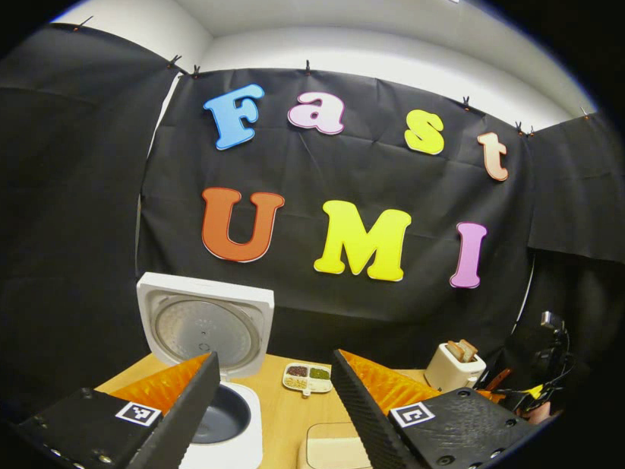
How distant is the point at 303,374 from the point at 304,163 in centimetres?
81.3

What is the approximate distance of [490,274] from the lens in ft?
2.670

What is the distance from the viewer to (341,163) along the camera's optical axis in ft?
2.838

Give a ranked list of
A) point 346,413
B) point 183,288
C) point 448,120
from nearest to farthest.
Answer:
point 183,288, point 346,413, point 448,120

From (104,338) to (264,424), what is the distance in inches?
29.02

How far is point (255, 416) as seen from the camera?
0.970 ft

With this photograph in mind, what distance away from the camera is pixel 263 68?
2.738 feet

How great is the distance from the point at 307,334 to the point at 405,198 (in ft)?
2.258

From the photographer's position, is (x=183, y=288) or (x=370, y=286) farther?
(x=370, y=286)

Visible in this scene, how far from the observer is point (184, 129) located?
829mm

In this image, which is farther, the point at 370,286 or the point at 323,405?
the point at 370,286

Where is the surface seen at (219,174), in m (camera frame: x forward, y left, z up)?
(0.854, 0.347, 0.266)

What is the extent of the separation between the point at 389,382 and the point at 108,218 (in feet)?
3.118

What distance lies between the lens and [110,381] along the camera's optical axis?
33.1 centimetres

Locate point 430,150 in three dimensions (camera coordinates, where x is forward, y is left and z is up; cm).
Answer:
(83.9, -47.7, 38.2)

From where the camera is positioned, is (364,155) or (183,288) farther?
(364,155)

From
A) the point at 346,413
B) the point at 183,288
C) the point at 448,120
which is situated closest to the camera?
the point at 183,288

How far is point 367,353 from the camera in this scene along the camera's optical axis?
2.777 ft

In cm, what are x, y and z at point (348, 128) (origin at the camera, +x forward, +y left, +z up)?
(85.1, -15.0, 46.2)

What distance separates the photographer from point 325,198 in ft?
2.854

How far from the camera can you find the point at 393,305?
2.804ft

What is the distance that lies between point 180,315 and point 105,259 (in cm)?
61.3

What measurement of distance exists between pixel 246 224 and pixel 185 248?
0.262 meters
